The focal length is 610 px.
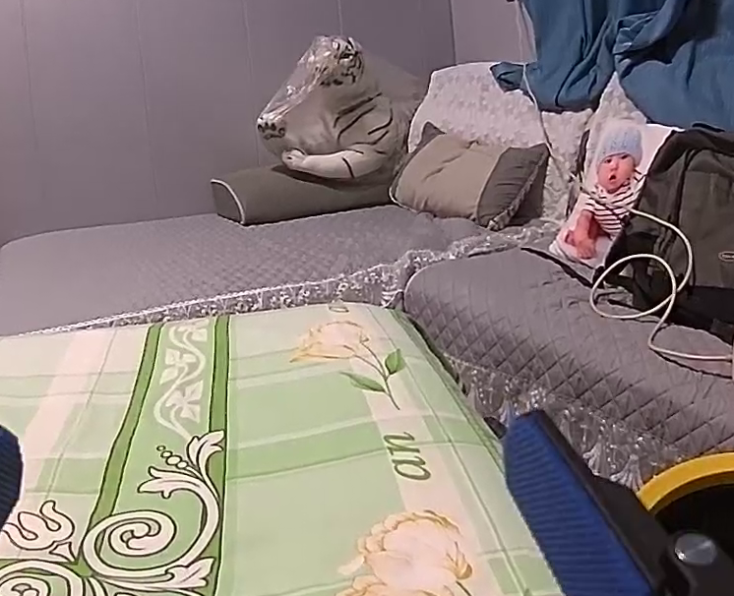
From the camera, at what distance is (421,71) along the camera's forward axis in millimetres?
2476

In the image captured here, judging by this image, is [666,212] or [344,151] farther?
[344,151]

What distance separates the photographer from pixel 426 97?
7.358ft

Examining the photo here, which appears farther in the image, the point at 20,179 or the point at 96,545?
the point at 20,179

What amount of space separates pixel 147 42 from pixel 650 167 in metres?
1.642

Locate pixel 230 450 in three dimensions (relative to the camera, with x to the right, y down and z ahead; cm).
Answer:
(-11.0, 12.9, 48.4)

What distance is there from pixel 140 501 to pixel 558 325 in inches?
31.84

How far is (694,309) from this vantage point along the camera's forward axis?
99.0cm

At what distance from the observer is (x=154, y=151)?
78.12 inches

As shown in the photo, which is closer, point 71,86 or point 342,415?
point 342,415

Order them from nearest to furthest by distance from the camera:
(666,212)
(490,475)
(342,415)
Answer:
(490,475) < (342,415) < (666,212)

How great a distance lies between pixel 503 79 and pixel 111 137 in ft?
4.440

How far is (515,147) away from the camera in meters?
1.813

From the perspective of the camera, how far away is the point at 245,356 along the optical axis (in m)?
0.647

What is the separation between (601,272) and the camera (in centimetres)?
119.9

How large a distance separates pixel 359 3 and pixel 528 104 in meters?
0.893

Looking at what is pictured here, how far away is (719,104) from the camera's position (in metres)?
1.259

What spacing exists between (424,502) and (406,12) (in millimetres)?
2384

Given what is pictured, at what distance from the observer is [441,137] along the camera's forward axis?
2041 mm

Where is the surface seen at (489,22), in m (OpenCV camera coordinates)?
(0.542, -1.119, 2.287)

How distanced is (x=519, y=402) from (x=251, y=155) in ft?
4.873

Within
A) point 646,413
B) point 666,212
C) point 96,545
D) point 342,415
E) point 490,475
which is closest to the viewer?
point 96,545

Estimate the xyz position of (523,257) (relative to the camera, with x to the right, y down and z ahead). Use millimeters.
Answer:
(379, -93, 1418)
